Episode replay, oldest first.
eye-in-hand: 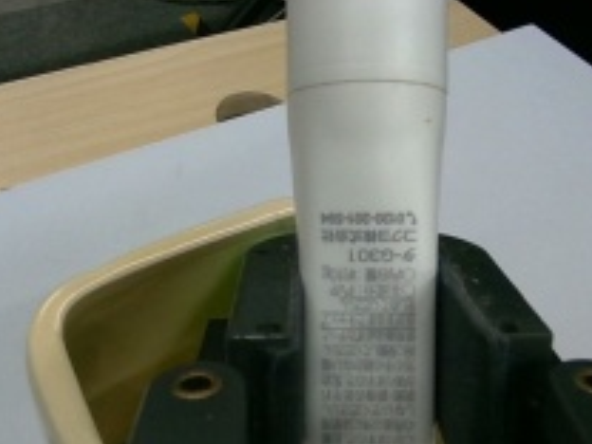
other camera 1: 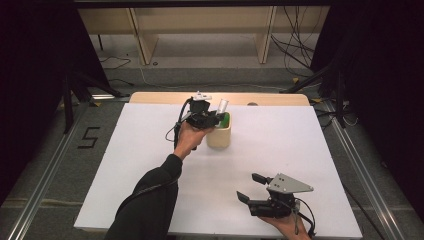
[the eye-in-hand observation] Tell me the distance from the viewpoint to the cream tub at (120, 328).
0.141m.
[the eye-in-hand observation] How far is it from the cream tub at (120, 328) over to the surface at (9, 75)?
Roughly 1.384m.
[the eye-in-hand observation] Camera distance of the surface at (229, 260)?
The depth is 0.150m.
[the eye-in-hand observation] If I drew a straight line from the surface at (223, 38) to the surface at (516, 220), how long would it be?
Somewhere around 0.233m.
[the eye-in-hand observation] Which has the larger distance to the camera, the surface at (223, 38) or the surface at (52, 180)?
The more distant is the surface at (223, 38).
